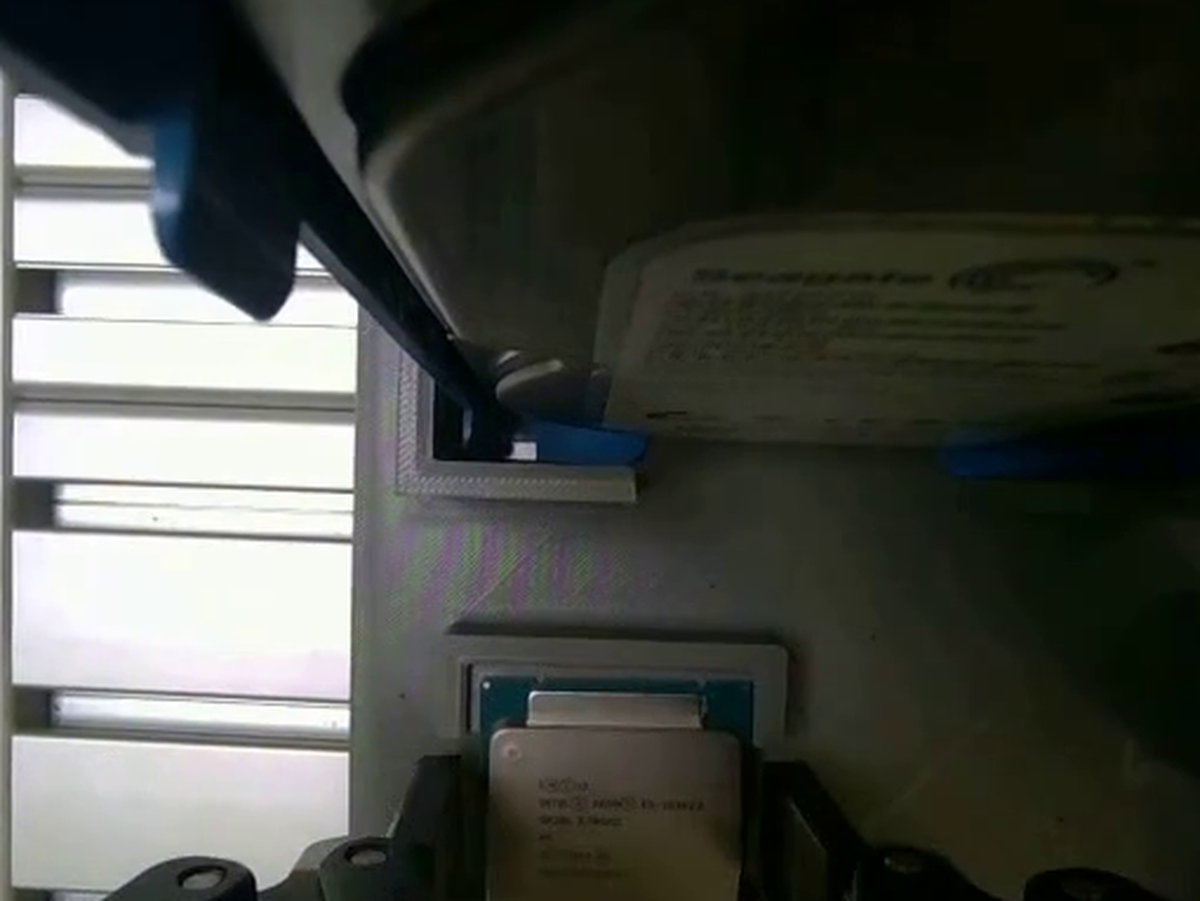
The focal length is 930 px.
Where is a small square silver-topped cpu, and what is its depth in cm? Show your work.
Location: (612, 848)
Edge pixels: (488, 839), (740, 839)
Apparent size = 740 - 488 = 252 px
True size ≈ 4.1 cm
Depth = focal length × true size / apparent size = 930 × 4.1 / 252 = 15.1 cm
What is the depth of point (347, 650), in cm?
17.3
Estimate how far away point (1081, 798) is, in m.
0.162
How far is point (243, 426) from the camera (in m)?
0.173
